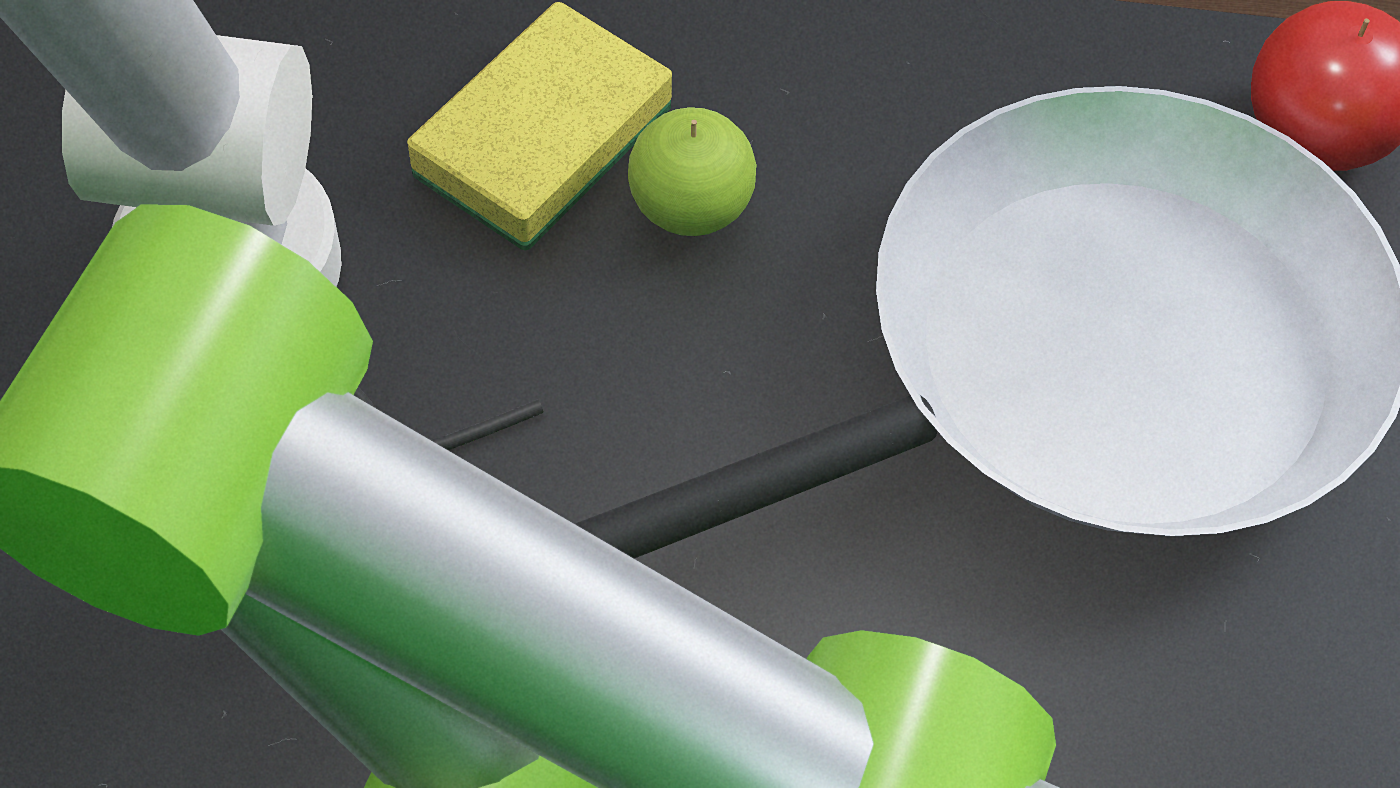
ok so the spot at (187, 76) and the pan at (1109, 325), which one is further away from the camera in this shot
(a) the spot at (187, 76)
(b) the pan at (1109, 325)

(b) the pan at (1109, 325)

depth check: the spot at (260, 662) vs the spot at (1225, 772), which is farther
(a) the spot at (1225, 772)
(b) the spot at (260, 662)

(a) the spot at (1225, 772)

Estimate how far from the lens the sponge at (540, 125) is.
(a) 102.5cm
(b) 65.4cm

(a) 102.5cm

distance from the spot at (187, 76) to the sponge at (540, 125)?
(a) 24.2cm
(b) 100.8cm
(c) 49.4cm
(d) 205.8cm

(a) 24.2cm

Find the depth of the spot at (1281, 138).
(a) 59.0cm
(b) 101.1cm

(b) 101.1cm

dist the spot at (1281, 138) to the pan at (1109, 325)?
(a) 12.1cm
(b) 20.1cm

(a) 12.1cm

